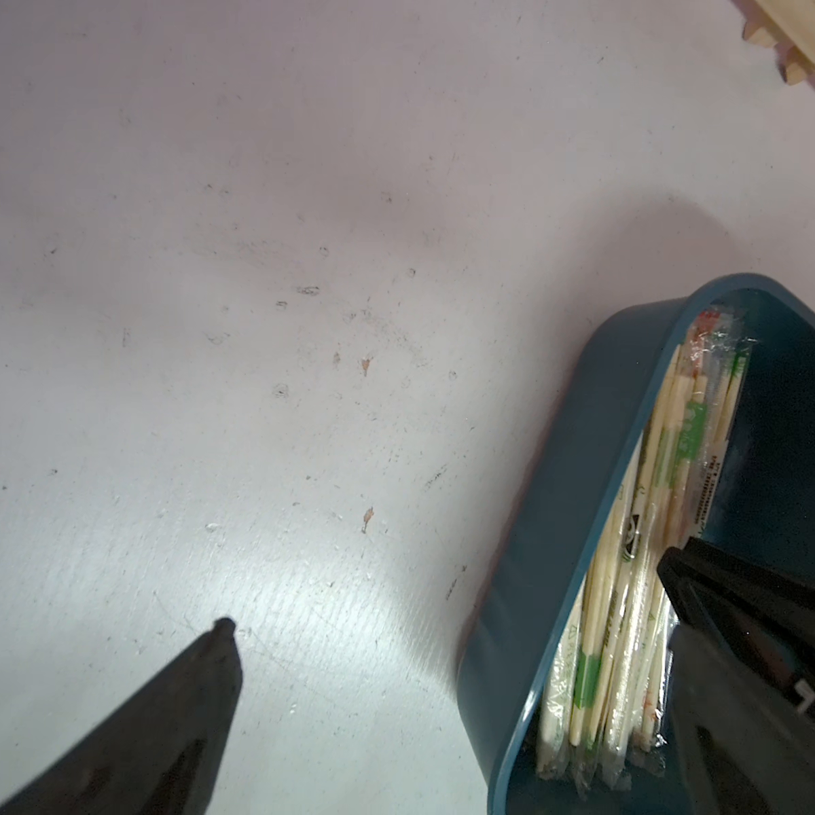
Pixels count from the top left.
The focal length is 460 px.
How far left/right must the TCP travel to sit in line with the dark teal storage box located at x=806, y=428 in inches? Round it. Spell it out. Answer: Right: eight inches.
